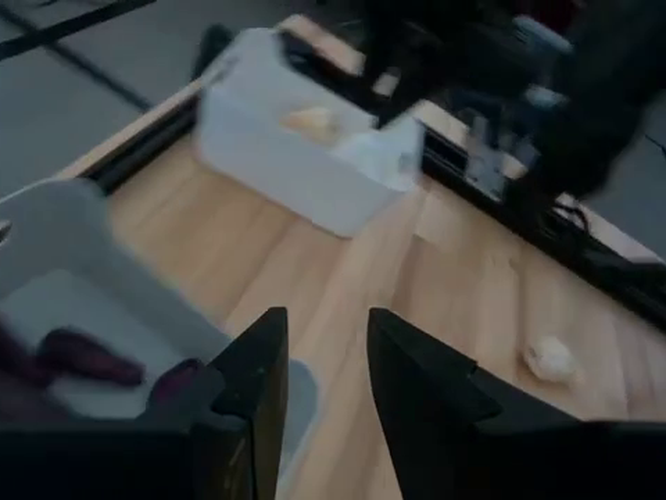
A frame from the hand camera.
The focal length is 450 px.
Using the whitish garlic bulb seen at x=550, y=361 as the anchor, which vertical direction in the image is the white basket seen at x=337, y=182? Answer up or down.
up

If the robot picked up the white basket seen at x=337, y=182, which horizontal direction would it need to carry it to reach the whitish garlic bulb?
right

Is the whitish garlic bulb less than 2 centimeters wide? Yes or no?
no

